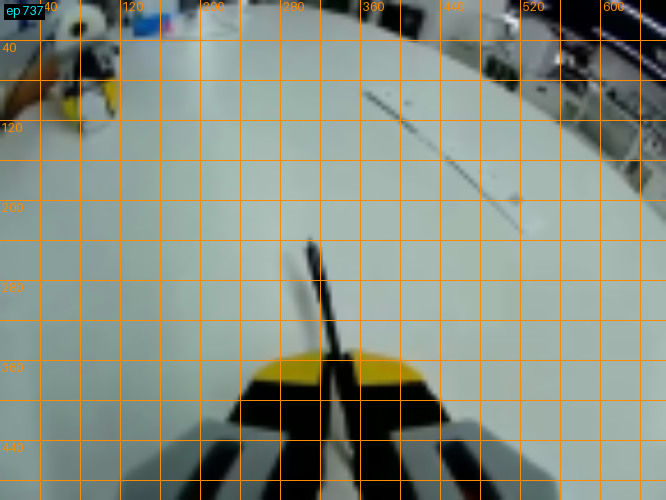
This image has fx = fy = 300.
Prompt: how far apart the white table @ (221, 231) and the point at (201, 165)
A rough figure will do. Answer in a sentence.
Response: The distance separating the white table @ (221, 231) and the point at (201, 165) is roughly 8 cm.

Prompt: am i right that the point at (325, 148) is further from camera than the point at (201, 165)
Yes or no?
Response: Yes

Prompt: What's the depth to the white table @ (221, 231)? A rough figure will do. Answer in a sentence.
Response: The depth of the white table @ (221, 231) is 18 cm.

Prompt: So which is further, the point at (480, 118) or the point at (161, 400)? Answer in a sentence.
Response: In this photo, of the point at (480, 118) and the point at (161, 400), the more distant one is the point at (480, 118).

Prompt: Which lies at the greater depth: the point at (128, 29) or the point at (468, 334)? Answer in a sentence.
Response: Between the point at (128, 29) and the point at (468, 334), the more distant from the lens is the point at (128, 29).

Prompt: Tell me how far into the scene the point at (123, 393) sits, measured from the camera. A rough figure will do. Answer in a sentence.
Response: The estimated depth of the point at (123, 393) from the camera is 11 cm.

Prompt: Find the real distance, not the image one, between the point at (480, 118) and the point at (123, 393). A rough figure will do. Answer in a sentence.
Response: In the real scene, the point at (480, 118) and the point at (123, 393) are separated by 55 cm, point to point.

